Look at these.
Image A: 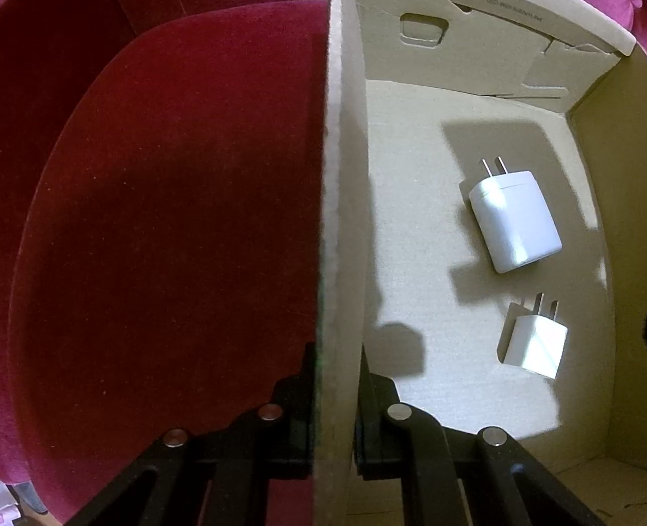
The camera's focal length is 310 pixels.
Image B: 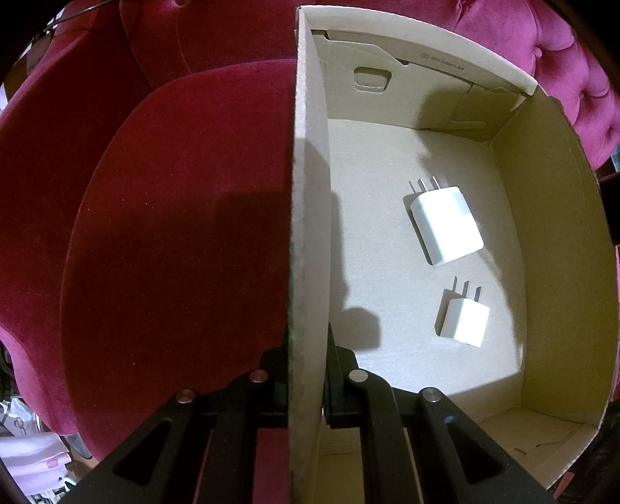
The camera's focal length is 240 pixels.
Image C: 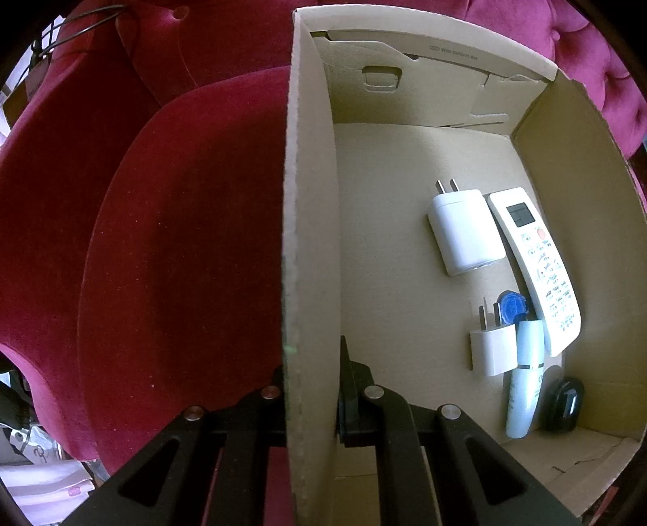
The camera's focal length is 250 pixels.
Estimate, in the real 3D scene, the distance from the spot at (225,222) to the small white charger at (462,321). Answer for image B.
The real-world distance between the spot at (225,222) and the small white charger at (462,321) is approximately 18.2 centimetres.
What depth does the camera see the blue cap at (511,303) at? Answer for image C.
The z-distance from the camera to the blue cap at (511,303) is 14.0 centimetres.
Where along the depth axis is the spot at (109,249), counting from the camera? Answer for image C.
By my estimate, the spot at (109,249) is 19.1 centimetres from the camera.
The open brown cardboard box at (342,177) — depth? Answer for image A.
The distance from the camera to the open brown cardboard box at (342,177) comes out to 5.8 centimetres.
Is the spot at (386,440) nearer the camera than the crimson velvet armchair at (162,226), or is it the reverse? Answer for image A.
The spot at (386,440) and the crimson velvet armchair at (162,226) differ in depth, and the closer of them is the spot at (386,440).
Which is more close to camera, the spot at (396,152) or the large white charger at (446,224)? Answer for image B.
When the spot at (396,152) and the large white charger at (446,224) are compared by distance to the camera, the closer is the large white charger at (446,224).
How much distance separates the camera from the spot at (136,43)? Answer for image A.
The spot at (136,43) sits 23.7 centimetres from the camera.
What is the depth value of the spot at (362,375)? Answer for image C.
The camera is separated from the spot at (362,375) by 9.2 centimetres.
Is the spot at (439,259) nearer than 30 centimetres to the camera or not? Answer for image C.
yes
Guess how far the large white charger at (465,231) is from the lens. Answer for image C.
In camera coordinates, the large white charger at (465,231) has a depth of 13.4 centimetres.
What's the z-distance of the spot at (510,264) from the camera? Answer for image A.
From where the picture was taken, the spot at (510,264) is about 13.9 centimetres away.
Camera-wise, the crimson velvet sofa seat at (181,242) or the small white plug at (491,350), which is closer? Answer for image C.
The nearer to the camera, of the crimson velvet sofa seat at (181,242) and the small white plug at (491,350), is the small white plug.
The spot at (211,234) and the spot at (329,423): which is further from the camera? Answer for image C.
Comparing the spot at (211,234) with the spot at (329,423), the object at greater depth is the spot at (211,234).
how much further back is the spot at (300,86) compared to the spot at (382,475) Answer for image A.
Relative to the camera, the spot at (300,86) is deeper than the spot at (382,475) by 13.1 centimetres.
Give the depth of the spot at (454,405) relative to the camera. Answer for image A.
From where the picture was taken, the spot at (454,405) is about 14.4 centimetres away.
